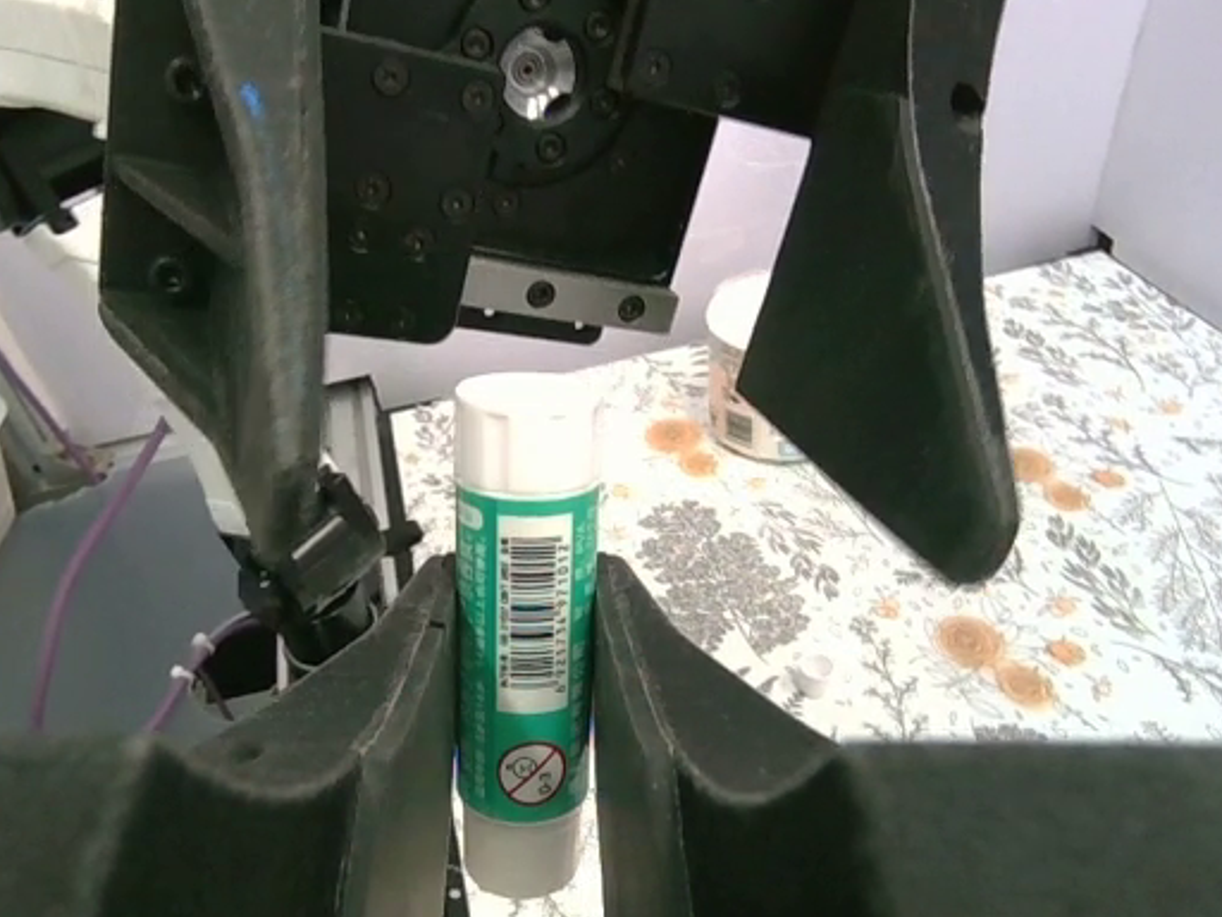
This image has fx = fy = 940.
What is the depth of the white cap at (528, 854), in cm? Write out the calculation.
True span: about 1.7 cm
Opposite edges: (463, 853), (577, 855)
Apparent span = sqrt((577 - 463)^2 + (855 - 853)^2) = 114 px
Distance from the camera = focal length * true span / apparent span = 940 * 1.7 / 114 = 14.0 cm
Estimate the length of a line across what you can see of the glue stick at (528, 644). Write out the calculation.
True span: about 7.4 cm
Opposite edges: (528, 373), (528, 896)
Apparent span = 896 - 373 = 523 px
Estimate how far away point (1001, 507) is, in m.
0.13
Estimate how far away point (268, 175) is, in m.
0.11
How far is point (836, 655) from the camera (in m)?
0.59
